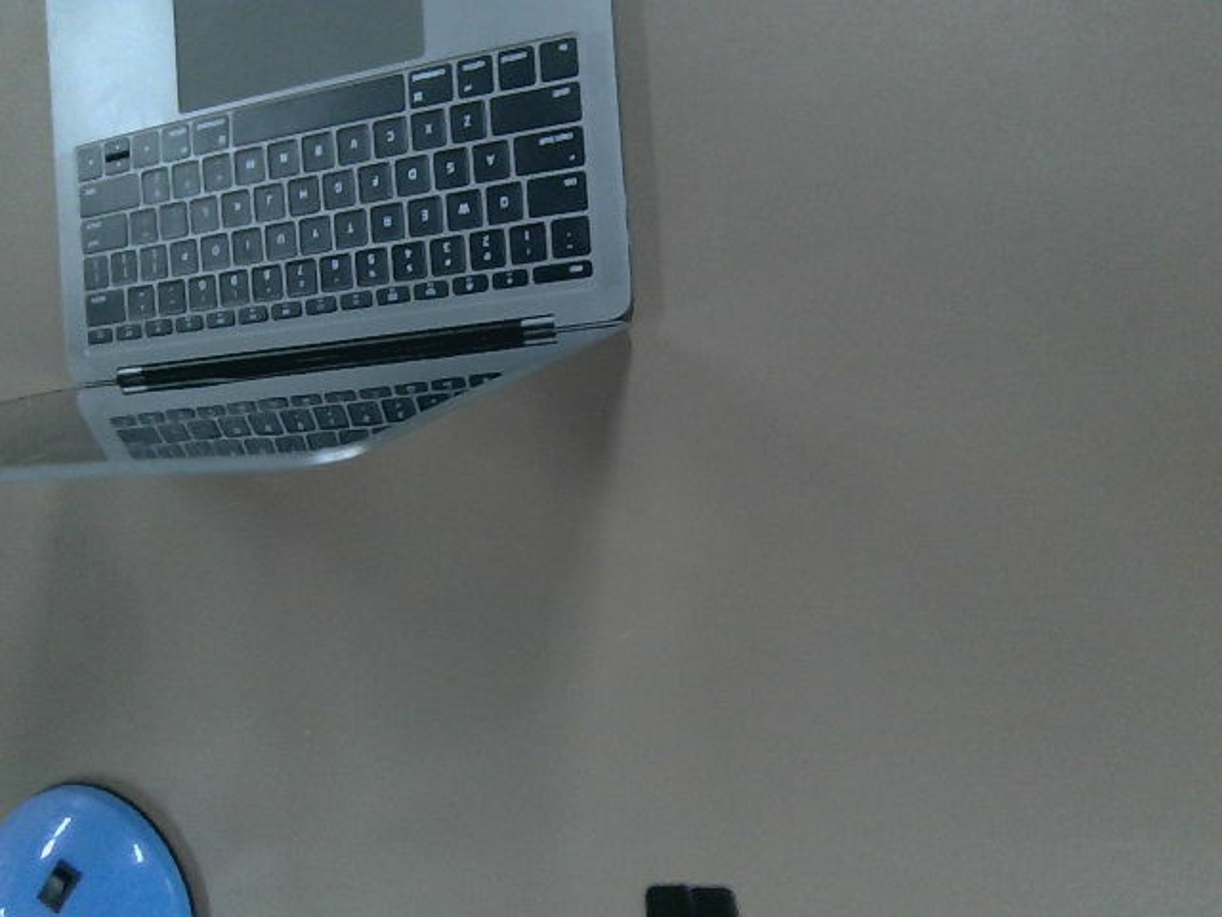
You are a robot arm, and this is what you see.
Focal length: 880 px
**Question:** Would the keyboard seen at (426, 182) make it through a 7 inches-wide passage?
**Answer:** Yes

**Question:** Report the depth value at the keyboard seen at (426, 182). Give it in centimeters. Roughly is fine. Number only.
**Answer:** 38

